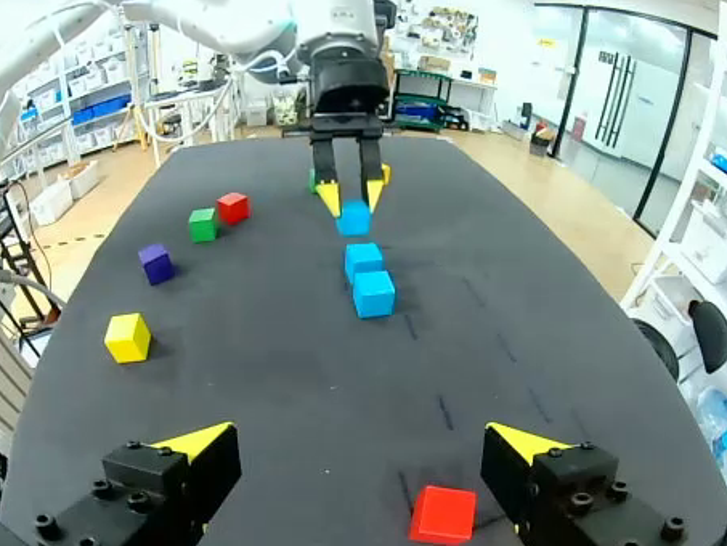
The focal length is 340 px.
### If you traced a finger across the picture starting from its right side, would it hit the purple cube at x=158, y=264 after the small blue cube at x=371, y=289?
A. yes B. no
A. yes

### Suppose the picture is spun 180°: on which side of the red cube at x=443, y=514 does the green cube at x=204, y=224 land, right or left?
A. left B. right
B. right

### Cutting the photo along a vertical line between the red cube at x=443, y=514 and the purple cube at x=158, y=264, which half, right or left, would the red cube at x=443, y=514 end up in?
A. right B. left
A. right

### Is the sign of range_to(the purple cube at x=158, y=264) minus range_to(the red cube at x=443, y=514) positive or negative?
A. negative B. positive
B. positive

### When rendering a z-buffer whose values increase with distance from the camera, which has the smaller value, the small blue cube at x=371, y=289 or the red cube at x=443, y=514?
A. the small blue cube B. the red cube
B. the red cube

### For a person facing the camera, which one is on their right, the green cube at x=204, y=224 or the small blue cube at x=371, y=289?
A. the green cube B. the small blue cube
A. the green cube

